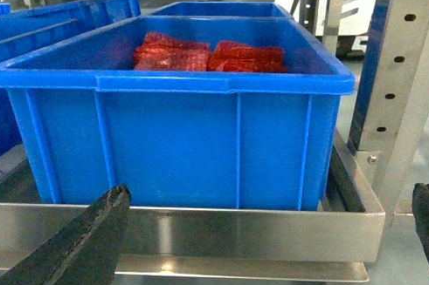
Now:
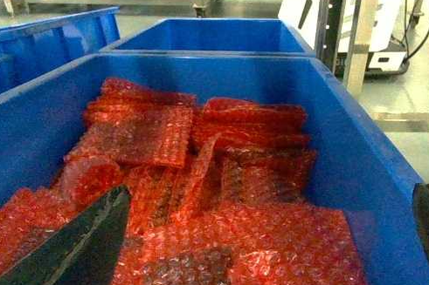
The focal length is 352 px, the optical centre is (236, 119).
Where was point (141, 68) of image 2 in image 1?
[170, 26]
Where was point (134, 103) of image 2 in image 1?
[167, 47]
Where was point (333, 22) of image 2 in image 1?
[311, 1]
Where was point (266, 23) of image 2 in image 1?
[261, 4]
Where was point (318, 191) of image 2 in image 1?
hidden
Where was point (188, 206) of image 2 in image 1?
hidden
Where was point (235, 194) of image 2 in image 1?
hidden
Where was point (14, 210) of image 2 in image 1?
hidden
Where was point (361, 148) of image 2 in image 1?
[306, 49]
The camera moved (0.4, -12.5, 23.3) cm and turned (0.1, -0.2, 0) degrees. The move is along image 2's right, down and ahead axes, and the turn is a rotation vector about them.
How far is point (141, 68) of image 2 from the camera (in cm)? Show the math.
Same point in image 1: (170, 26)
Lens distortion: small
Without the rotation = (170, 26) rotated by (-0.1, 0.2, 0) degrees = (171, 27)
Parallax in y = 27 − 68 = -41 px
Pixels from centre = 27 − 119 = -92 px
Depth = (focal length × move down − pixels from centre × move ahead) / parallax = (352 × (-12.5) − (-92) × 23.3) / (-41) = (-4400 − (-2143.6)) / (-41) = -2256.4 / (-41) = 55.0 cm
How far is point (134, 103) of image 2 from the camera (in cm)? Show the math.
Same point in image 1: (167, 47)
Lens distortion: small
Without the rotation = (167, 47) rotated by (-0.1, 0.2, 0) degrees = (168, 48)
Parallax in y = 48 − 103 = -55 px
Pixels from centre = 48 − 119 = -71 px
Depth = (focal length × move down − pixels from centre × move ahead) / parallax = (352 × (-12.5) − (-71) × 23.3) / (-55) = (-4400 − (-1654.3)) / (-55) = -2745.7 / (-55) = 49.9 cm
